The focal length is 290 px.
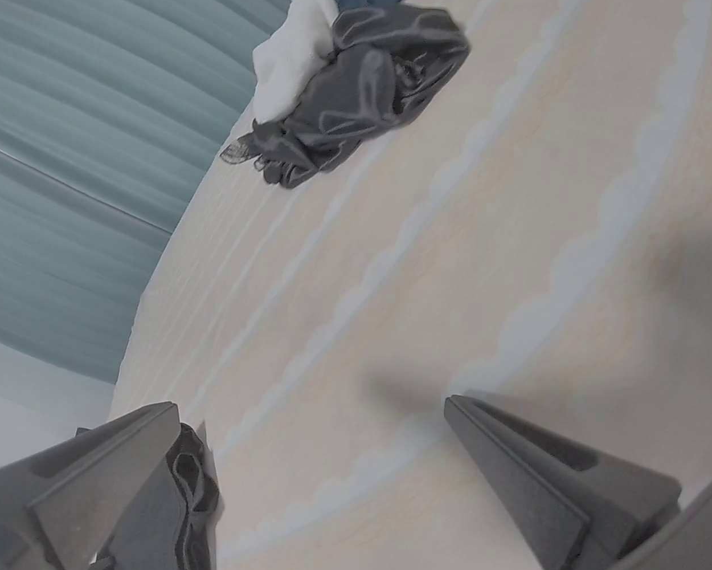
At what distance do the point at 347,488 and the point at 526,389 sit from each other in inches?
3.40

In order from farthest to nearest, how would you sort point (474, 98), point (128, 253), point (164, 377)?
point (128, 253) → point (164, 377) → point (474, 98)

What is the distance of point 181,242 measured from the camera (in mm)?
821

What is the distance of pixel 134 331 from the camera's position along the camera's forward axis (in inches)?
39.20

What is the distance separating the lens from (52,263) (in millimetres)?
1216

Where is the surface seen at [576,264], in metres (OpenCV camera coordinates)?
(0.075, -0.005, 0.090)

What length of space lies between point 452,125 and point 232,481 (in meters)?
0.274

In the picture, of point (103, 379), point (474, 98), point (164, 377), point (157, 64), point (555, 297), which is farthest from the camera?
point (103, 379)

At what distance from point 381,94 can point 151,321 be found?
845mm

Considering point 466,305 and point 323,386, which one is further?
point 323,386

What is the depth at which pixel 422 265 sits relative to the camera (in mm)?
139

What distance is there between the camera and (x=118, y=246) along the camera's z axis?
4.500 ft

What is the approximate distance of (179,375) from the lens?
34.5 cm

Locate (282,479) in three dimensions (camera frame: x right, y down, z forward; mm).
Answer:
(-37, 111, 149)

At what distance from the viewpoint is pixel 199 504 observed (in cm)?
17.1

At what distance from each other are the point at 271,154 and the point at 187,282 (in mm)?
369

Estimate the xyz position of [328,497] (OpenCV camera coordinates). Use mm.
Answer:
(-9, 101, 124)

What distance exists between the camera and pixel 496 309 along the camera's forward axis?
0.350ft

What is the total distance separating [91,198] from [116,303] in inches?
29.91

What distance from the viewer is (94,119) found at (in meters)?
0.945

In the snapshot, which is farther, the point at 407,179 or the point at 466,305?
the point at 407,179

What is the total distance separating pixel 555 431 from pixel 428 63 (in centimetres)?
21.2

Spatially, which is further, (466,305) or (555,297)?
(466,305)
